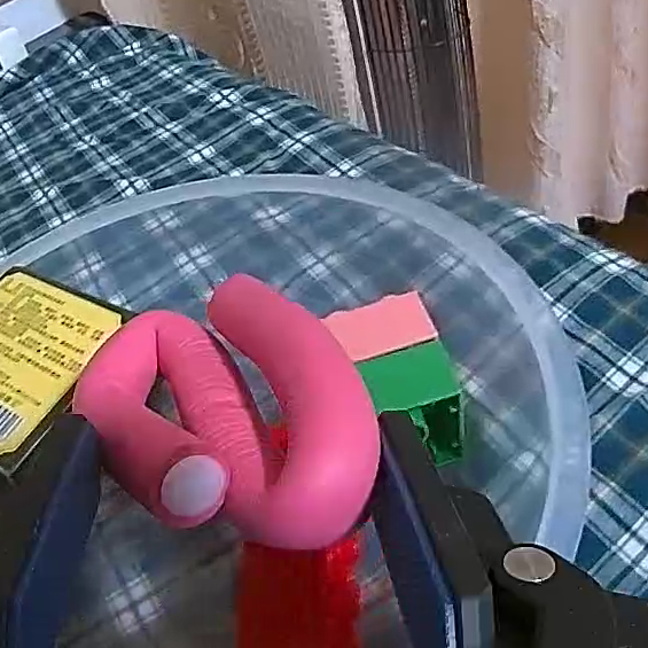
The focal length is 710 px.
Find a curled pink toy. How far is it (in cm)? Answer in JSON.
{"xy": [301, 498], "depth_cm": 10.6}
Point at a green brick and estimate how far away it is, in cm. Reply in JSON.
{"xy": [415, 383], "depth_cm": 17.0}
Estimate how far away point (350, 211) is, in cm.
24.2
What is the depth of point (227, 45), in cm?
61.8
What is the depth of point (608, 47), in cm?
94.8
